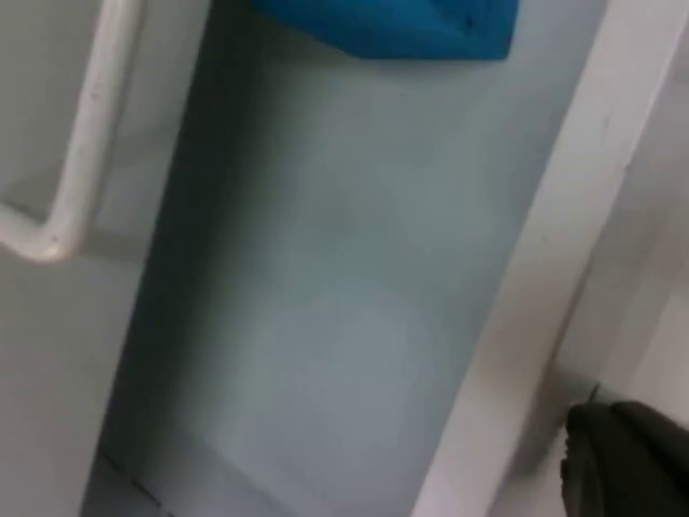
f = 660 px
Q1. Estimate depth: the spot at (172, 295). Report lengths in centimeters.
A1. ~27.8 cm

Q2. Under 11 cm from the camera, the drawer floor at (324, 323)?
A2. no

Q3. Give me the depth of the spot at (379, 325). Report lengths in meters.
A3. ~0.224 m

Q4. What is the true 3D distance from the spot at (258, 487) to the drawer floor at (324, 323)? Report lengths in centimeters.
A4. ~6.8 cm

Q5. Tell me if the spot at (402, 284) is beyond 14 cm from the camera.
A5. yes

